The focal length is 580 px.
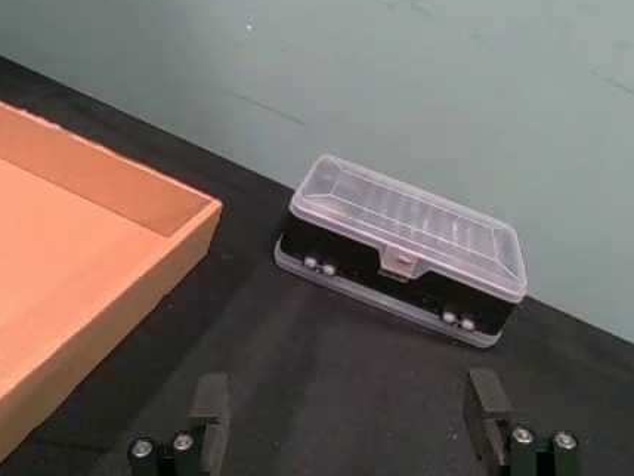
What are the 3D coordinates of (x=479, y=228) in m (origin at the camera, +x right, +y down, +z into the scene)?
(0.114, -0.007, 0.412)

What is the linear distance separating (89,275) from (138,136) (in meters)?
0.181

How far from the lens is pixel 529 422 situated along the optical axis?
0.341 m

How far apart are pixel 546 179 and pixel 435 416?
43.6 cm

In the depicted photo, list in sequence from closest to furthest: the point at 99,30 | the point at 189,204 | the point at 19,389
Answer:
the point at 19,389 < the point at 189,204 < the point at 99,30

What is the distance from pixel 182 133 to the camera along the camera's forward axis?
0.803 m

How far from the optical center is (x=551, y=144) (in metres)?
0.652

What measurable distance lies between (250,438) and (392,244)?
0.147 metres

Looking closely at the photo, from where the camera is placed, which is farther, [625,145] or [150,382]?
[625,145]

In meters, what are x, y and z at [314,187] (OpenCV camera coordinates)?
(-0.002, -0.034, 0.380)

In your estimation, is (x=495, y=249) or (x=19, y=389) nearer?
(x=19, y=389)

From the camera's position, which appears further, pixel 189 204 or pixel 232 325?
pixel 189 204

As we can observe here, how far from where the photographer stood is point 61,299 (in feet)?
0.961

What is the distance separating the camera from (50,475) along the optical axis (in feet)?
0.731

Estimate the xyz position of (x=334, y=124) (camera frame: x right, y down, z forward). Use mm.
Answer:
(22, -143, 725)

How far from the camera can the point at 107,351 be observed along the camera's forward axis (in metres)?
0.275

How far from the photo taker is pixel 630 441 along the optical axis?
0.356 metres

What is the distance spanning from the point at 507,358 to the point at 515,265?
0.197ft

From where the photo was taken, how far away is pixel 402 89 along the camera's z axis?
26.71 inches

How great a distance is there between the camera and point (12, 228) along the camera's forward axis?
0.325 meters

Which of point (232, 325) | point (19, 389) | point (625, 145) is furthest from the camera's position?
point (625, 145)

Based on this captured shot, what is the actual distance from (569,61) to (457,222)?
0.318 meters

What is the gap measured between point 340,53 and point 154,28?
0.847ft
